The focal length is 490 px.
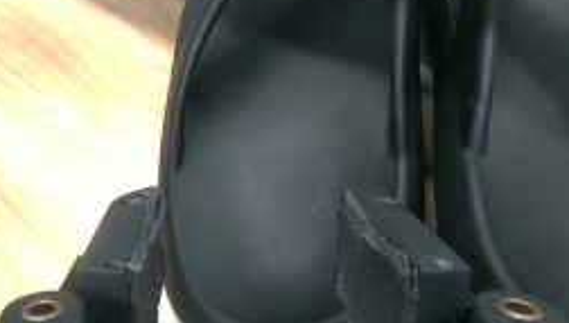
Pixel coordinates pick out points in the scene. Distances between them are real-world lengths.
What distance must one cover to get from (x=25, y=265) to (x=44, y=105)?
101mm

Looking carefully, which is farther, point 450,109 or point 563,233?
point 450,109

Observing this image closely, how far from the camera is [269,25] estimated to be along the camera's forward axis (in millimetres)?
220

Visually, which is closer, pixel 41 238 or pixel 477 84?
pixel 477 84

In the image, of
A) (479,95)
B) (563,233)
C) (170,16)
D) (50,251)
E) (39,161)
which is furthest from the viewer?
(170,16)

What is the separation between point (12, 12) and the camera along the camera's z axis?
317 millimetres

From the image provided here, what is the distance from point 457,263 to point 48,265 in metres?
0.167

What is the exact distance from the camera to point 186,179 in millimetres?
178

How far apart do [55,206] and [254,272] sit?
0.107 meters

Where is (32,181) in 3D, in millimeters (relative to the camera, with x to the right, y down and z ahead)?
(-119, 9, 217)

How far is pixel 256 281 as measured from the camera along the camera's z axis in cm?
15.4

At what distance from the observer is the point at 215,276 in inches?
6.14

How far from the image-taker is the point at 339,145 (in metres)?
0.182

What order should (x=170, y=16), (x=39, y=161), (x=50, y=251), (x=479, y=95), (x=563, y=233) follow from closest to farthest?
(x=563, y=233) → (x=479, y=95) → (x=50, y=251) → (x=39, y=161) → (x=170, y=16)

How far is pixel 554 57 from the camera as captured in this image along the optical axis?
0.650ft

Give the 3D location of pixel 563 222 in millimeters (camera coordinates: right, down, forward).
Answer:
(74, 17, 144)

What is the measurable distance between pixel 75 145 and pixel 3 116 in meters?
0.056

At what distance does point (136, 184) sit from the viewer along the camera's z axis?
213mm

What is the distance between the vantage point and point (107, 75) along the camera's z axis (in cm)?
26.4

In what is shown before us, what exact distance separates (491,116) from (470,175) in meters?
0.027

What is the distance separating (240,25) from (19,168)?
125 millimetres

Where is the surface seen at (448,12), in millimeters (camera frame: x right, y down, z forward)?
(65, -60, 216)

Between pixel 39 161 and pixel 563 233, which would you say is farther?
pixel 39 161
